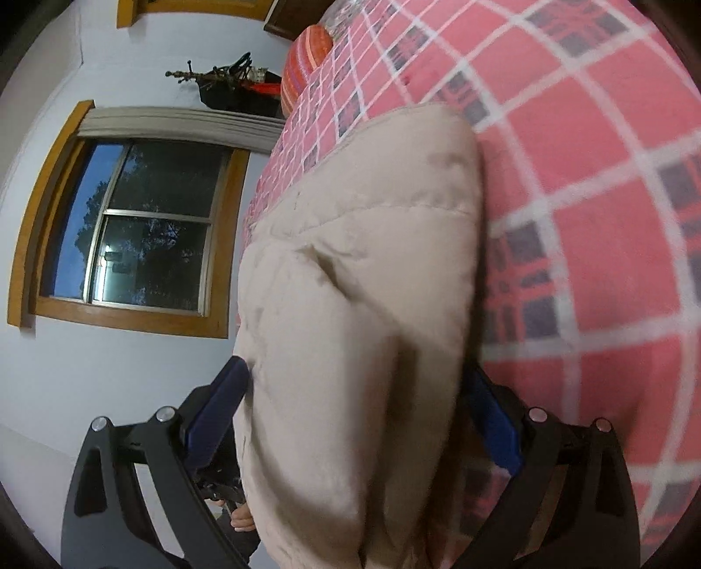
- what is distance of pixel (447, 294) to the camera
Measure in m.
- Roughly 0.090 metres
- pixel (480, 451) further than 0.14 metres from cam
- No
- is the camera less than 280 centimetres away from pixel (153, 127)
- Yes
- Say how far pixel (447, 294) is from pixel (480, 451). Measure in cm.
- Roughly 7.1 centimetres
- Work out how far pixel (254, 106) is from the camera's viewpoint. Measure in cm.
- Roughly 177.4 centimetres
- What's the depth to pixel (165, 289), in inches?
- Roughly 60.8 inches
